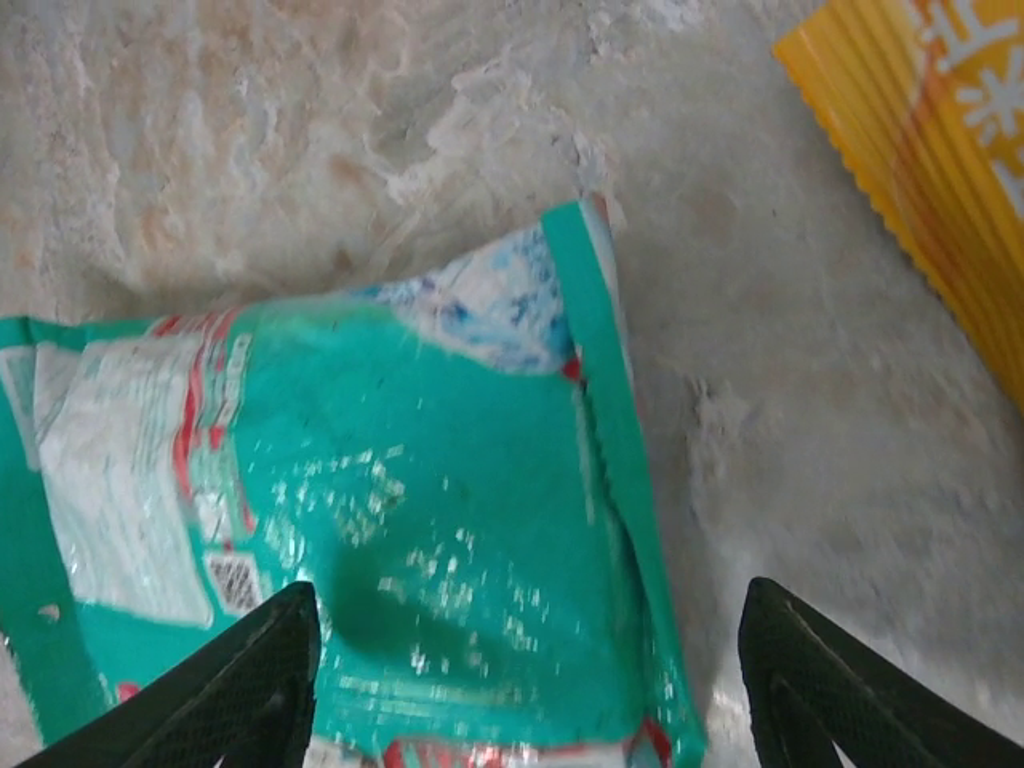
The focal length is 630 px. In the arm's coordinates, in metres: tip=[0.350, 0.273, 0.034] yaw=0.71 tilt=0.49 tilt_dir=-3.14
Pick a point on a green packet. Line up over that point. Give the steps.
Green packet: pixel (418, 447)
Going straight down, the gripper lands at: (531, 613)
Gap right in the picture ≈ -0.014 m
Gap up in the picture ≈ 0.027 m
Picture right, in the arm's axes = (cos(yaw), sin(yaw)) = (cos(0.71), sin(0.71)) = (0.758, 0.652)
Picture up, in the arm's axes = (-sin(yaw), cos(yaw)) = (-0.652, 0.758)
Move = gap right × picture right + gap up × picture up = -0.014 × (0.758, 0.652) + 0.027 × (-0.652, 0.758) = (-0.028, 0.011) m
New position = tip + move = (0.350, 0.273) + (-0.028, 0.011) = (0.322, 0.284) m
Distance to move = √((-0.028)² + 0.011²) = 0.030 m
Already lined up (within 0.02 m)? 0.030 ≥ 0.02, so no
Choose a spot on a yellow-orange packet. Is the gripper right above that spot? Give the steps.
Yellow-orange packet: pixel (912, 84)
Going straight down, the gripper lands at: (531, 613)
Gap right in the picture ≈ 0.047 m
Gap up in the picture ≈ 0.073 m
Picture right, in the arm's axes = (cos(yaw), sin(yaw)) = (cos(0.71), sin(0.71)) = (0.758, 0.652)
Picture up, in the arm's axes = (-sin(yaw), cos(yaw)) = (-0.652, 0.758)
Move = gap right × picture right + gap up × picture up = 0.047 × (0.758, 0.652) + 0.073 × (-0.652, 0.758) = (-0.012, 0.086) m
New position = tip + move = (0.350, 0.273) + (-0.012, 0.086) = (0.338, 0.359) m
Distance to move = √((-0.012)² + 0.086²) = 0.087 m
Lined up (within 0.02 m)? 0.087 ≥ 0.02, so no
